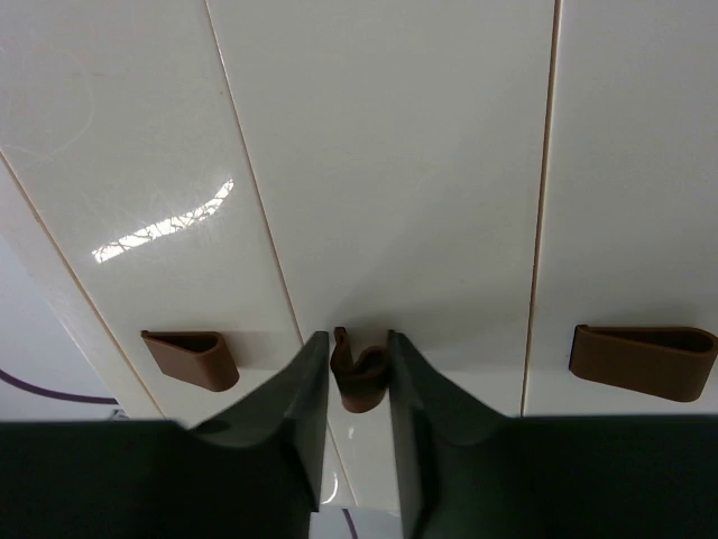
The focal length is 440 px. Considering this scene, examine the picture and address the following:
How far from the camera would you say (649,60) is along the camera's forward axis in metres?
0.093

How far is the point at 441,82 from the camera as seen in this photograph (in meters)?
0.102

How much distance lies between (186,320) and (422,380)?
0.101 metres

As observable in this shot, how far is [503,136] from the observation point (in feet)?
0.350

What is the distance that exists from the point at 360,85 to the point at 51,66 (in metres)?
0.084

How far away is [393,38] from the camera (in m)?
0.099

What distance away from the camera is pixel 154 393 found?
0.190 m

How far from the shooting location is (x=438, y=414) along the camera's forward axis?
77mm

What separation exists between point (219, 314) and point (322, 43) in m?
0.097

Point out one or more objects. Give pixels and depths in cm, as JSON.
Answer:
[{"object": "white drawer fronts", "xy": [381, 168], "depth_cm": 11.6}, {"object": "small dark red drawer handle", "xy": [361, 380], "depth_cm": 13.3}]

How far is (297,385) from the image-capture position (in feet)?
0.310

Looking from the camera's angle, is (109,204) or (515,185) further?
(109,204)

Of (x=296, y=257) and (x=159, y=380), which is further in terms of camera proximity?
(x=159, y=380)

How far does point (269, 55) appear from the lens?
0.105 meters

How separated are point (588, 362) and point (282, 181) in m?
0.108

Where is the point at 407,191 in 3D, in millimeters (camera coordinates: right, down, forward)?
(11, -22, 118)

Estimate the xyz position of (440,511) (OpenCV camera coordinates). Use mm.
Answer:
(10, 32, 60)

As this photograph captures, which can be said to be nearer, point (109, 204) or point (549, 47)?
point (549, 47)
